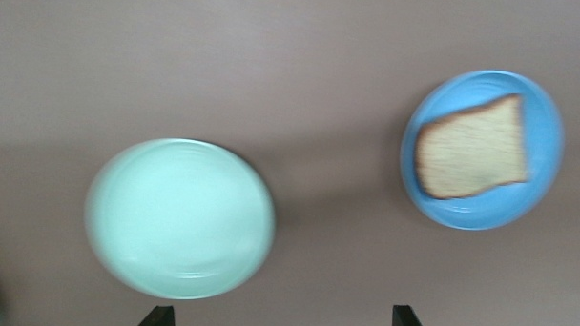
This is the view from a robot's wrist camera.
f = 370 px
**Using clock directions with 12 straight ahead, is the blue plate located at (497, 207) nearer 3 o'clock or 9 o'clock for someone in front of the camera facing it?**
9 o'clock

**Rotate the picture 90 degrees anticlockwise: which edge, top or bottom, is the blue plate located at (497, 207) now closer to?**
top

